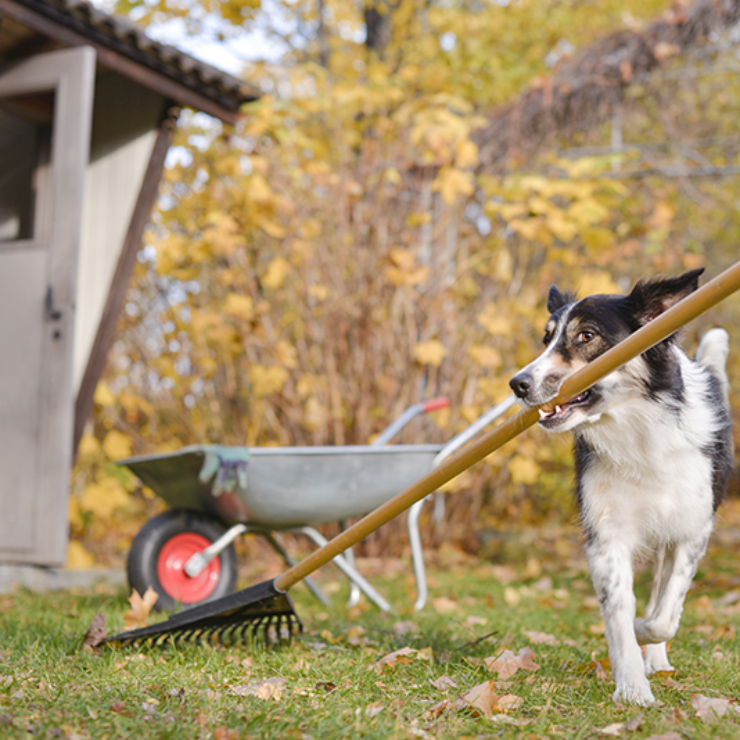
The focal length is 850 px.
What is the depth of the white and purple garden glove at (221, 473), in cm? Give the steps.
Opposite edges: (217, 444), (217, 497)
Actual span ~ 20.7 cm
Apparent span = 497 - 444 = 53 px
Distance = focal length * actual span / apparent span = 850 * 20.7 / 53 = 332.0 cm
